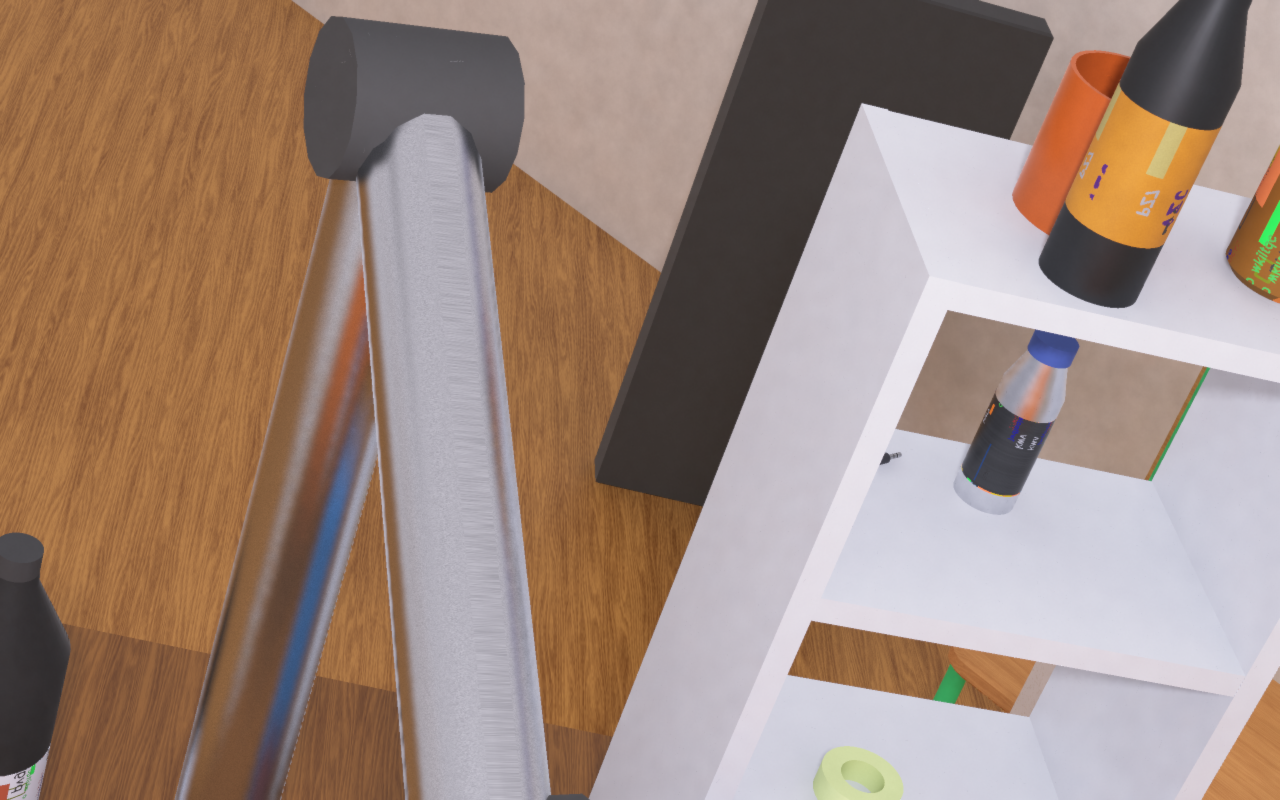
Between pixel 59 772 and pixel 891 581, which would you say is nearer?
pixel 891 581

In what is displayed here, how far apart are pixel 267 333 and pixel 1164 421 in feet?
5.10

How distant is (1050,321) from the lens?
1.25 metres

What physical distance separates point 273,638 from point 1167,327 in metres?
0.54

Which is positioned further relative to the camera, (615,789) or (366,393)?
(615,789)

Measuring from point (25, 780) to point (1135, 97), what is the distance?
83.2 centimetres

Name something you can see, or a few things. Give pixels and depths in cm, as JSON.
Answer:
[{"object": "bottle", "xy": [1016, 425], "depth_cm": 144.8}]

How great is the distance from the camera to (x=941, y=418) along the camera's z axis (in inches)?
164.00

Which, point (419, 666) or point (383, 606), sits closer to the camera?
point (419, 666)

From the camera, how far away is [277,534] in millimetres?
1273

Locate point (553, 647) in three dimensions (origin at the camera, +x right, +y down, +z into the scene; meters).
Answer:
(-0.132, 0.378, 3.439)

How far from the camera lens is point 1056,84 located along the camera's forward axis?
385.0 centimetres

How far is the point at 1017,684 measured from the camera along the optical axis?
2911 millimetres

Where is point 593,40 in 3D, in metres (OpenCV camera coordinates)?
(-0.093, -0.720, 4.514)

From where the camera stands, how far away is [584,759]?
188.5 cm

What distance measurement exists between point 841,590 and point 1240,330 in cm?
27.9

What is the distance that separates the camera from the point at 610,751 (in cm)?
167.1

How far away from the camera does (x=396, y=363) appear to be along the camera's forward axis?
1070mm
